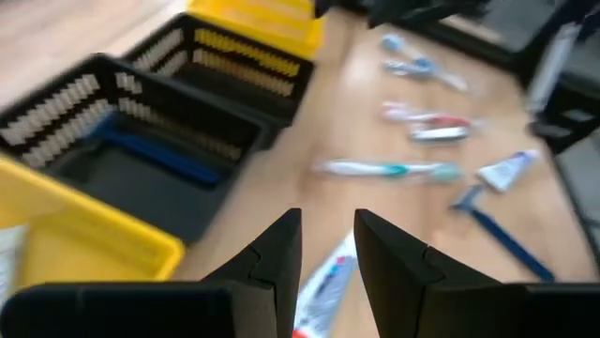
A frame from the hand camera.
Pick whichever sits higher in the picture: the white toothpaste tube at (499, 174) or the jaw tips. the white toothpaste tube at (499, 174)
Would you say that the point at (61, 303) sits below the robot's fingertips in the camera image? yes
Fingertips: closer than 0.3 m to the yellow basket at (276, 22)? no
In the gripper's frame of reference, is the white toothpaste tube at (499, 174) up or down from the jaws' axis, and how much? down by 0.073 m
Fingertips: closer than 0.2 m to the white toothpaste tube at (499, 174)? no
